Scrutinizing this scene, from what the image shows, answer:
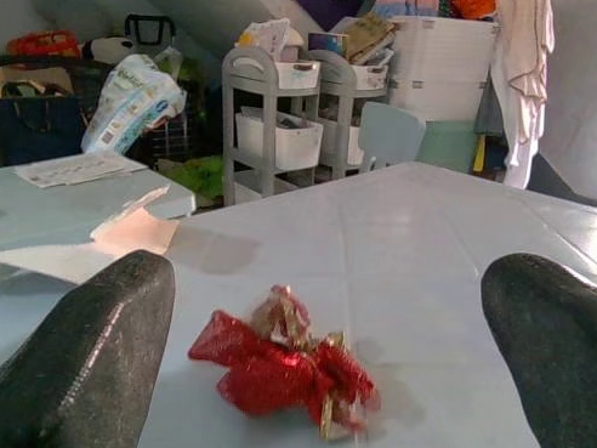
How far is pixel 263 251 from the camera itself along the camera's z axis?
0.391 m

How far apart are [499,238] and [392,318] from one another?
21.0 centimetres

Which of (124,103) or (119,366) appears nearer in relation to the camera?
(119,366)

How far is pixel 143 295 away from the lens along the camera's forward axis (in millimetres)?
82

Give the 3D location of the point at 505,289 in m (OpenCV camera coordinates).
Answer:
(0.040, 0.013, 0.096)

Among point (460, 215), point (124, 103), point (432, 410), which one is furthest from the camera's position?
point (124, 103)

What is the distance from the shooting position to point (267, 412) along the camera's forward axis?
214mm

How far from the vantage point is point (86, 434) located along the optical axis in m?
0.061

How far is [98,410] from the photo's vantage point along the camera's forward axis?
6.4 cm

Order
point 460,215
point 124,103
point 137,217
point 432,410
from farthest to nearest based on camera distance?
point 124,103
point 460,215
point 137,217
point 432,410

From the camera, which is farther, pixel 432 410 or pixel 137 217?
pixel 137 217

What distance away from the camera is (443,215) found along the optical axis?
0.517 m

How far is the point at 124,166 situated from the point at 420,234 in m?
1.163

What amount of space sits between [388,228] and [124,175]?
107.6 centimetres

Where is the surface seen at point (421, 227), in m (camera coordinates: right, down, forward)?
(0.119, 0.004, 0.479)

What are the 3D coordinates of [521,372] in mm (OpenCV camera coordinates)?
(41, 27, 90)

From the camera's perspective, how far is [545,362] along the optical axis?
0.081 m

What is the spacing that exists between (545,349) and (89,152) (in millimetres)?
1665

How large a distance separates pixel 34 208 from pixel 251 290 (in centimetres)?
98.7

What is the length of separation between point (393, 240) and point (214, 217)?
164mm

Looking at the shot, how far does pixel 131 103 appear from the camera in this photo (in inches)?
63.22

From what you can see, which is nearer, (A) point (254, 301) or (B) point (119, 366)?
(B) point (119, 366)

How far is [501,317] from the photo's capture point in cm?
9.8
